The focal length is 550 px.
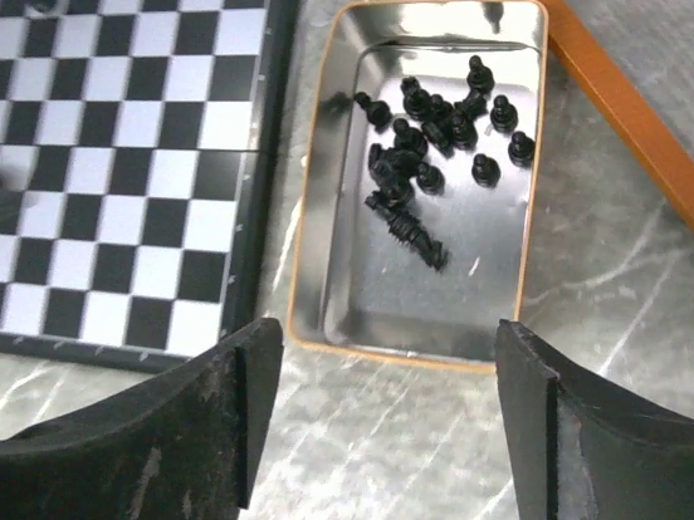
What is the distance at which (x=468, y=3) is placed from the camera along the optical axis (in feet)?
0.924

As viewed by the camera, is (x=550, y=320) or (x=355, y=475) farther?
(x=355, y=475)

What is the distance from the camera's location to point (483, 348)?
29.6 centimetres

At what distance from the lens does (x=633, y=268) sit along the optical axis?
0.917ft

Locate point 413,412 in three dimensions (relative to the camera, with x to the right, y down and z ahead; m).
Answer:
(0.038, 0.087, 0.306)

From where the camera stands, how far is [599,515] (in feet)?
0.217

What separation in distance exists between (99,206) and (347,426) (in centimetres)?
21.6

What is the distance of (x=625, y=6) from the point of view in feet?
0.983

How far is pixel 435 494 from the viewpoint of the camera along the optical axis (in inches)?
11.62

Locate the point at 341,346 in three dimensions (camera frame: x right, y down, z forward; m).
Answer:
(-0.002, 0.051, 0.323)

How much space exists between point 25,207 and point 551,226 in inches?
13.64

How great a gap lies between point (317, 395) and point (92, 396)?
157 millimetres

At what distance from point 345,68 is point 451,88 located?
65 millimetres

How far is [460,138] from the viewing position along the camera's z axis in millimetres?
312

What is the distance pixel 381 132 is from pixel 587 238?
0.452 ft

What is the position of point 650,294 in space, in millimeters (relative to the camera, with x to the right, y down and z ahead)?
(162, 18, 275)

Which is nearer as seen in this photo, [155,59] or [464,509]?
[464,509]

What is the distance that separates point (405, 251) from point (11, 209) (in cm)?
19.8

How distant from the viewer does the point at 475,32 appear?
0.309 metres

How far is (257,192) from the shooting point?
34.3 centimetres

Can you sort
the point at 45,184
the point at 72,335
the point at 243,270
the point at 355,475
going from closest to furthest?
the point at 355,475
the point at 243,270
the point at 72,335
the point at 45,184

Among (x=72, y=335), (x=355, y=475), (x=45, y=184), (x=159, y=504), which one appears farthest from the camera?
(x=45, y=184)

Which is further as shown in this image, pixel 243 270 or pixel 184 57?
pixel 184 57
